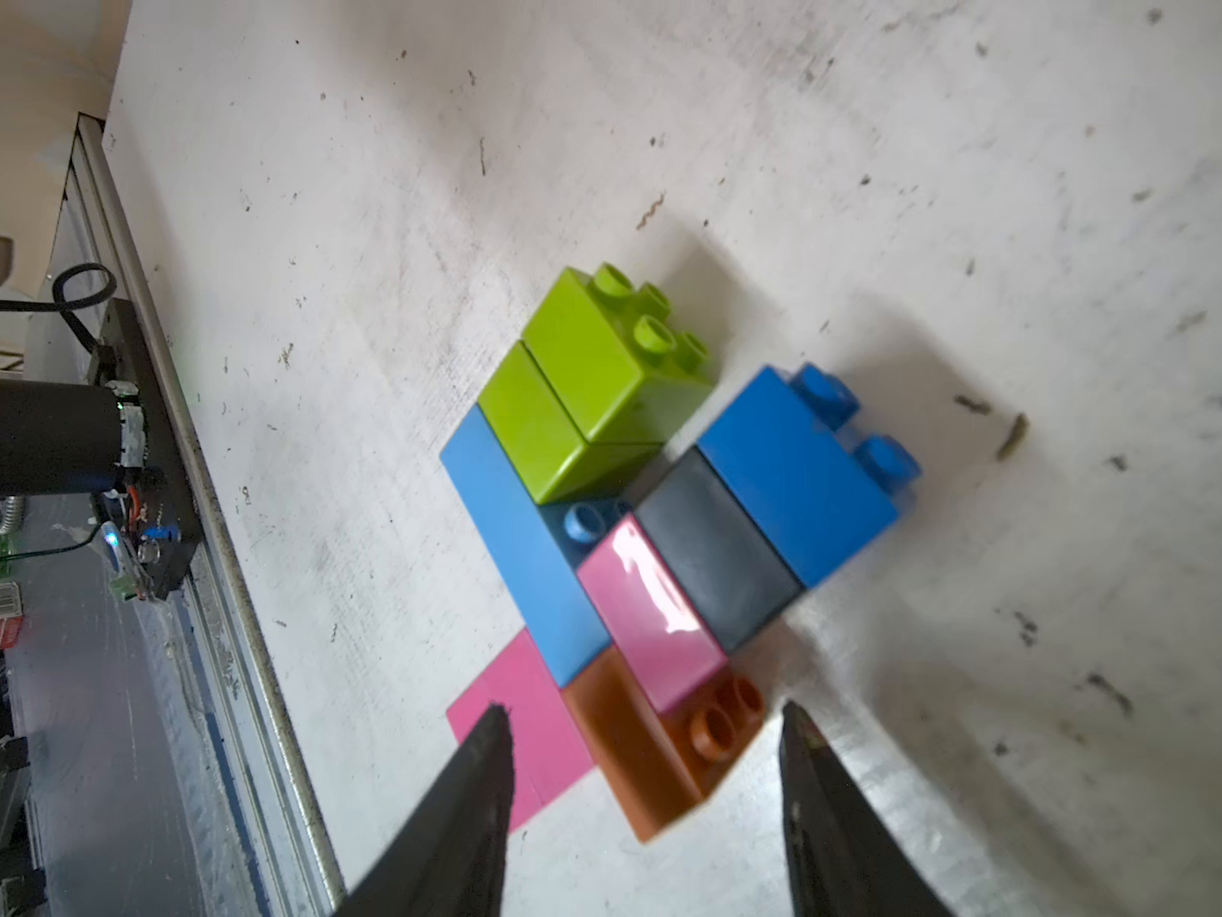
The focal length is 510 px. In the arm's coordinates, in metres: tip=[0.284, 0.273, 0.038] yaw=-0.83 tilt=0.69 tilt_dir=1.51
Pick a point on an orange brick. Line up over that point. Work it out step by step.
Orange brick: pixel (654, 762)
Where the gripper would land: (654, 735)
Offset right in the image ≈ 0.000 m
Offset up in the image ≈ -0.004 m
Image right, in the arm's axes = (cos(yaw), sin(yaw)) = (cos(-0.83), sin(-0.83)) = (0.675, -0.738)
Image up, in the arm's axes = (-sin(yaw), cos(yaw)) = (0.738, 0.675)
Move = offset right * image right + offset up * image up = 0.000 * (0.675, -0.738) + (-0.004) * (0.738, 0.675) = (-0.003, -0.003) m
Target = tip + move = (0.284, 0.273) + (-0.003, -0.003) = (0.281, 0.270) m
Length of the move = sqrt((-0.003)^2 + (-0.003)^2) = 0.004 m
Lined up before the move (within 0.02 m)? 0.004 < 0.02, so yes
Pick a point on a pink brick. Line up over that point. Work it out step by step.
Pink brick: pixel (646, 613)
Where the gripper would land: (654, 735)
Offset right in the image ≈ -0.002 m
Offset up in the image ≈ 0.021 m
Image right, in the arm's axes = (cos(yaw), sin(yaw)) = (cos(-0.83), sin(-0.83)) = (0.675, -0.738)
Image up, in the arm's axes = (-sin(yaw), cos(yaw)) = (0.738, 0.675)
Move = offset right * image right + offset up * image up = -0.002 * (0.675, -0.738) + 0.021 * (0.738, 0.675) = (0.014, 0.016) m
Target = tip + move = (0.284, 0.273) + (0.014, 0.016) = (0.298, 0.289) m
Length of the move = sqrt(0.014^2 + 0.016^2) = 0.021 m
Lined up before the move (within 0.02 m)? 0.021 >= 0.02, so no
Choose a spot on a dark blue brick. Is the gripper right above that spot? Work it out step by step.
Dark blue brick: pixel (787, 475)
Where the gripper would land: (654, 735)
Offset right in the image ≈ 0.025 m
Offset up in the image ≈ 0.046 m
Image right, in the arm's axes = (cos(yaw), sin(yaw)) = (cos(-0.83), sin(-0.83)) = (0.675, -0.738)
Image up, in the arm's axes = (-sin(yaw), cos(yaw)) = (0.738, 0.675)
Move = offset right * image right + offset up * image up = 0.025 * (0.675, -0.738) + 0.046 * (0.738, 0.675) = (0.051, 0.013) m
Target = tip + move = (0.284, 0.273) + (0.051, 0.013) = (0.335, 0.286) m
Length of the move = sqrt(0.051^2 + 0.013^2) = 0.053 m
Lined up (within 0.02 m)? 0.053 >= 0.02, so no
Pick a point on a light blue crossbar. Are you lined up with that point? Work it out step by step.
Light blue crossbar: pixel (528, 548)
Where the gripper would land: (654, 735)
Offset right in the image ≈ -0.034 m
Offset up in the image ≈ 0.030 m
Image right, in the arm's axes = (cos(yaw), sin(yaw)) = (cos(-0.83), sin(-0.83)) = (0.675, -0.738)
Image up, in the arm's axes = (-sin(yaw), cos(yaw)) = (0.738, 0.675)
Move = offset right * image right + offset up * image up = -0.034 * (0.675, -0.738) + 0.030 * (0.738, 0.675) = (-0.001, 0.045) m
Target = tip + move = (0.284, 0.273) + (-0.001, 0.045) = (0.283, 0.318) m
Length of the move = sqrt((-0.001)^2 + 0.045^2) = 0.045 m
Lined up (within 0.02 m)? 0.045 >= 0.02, so no
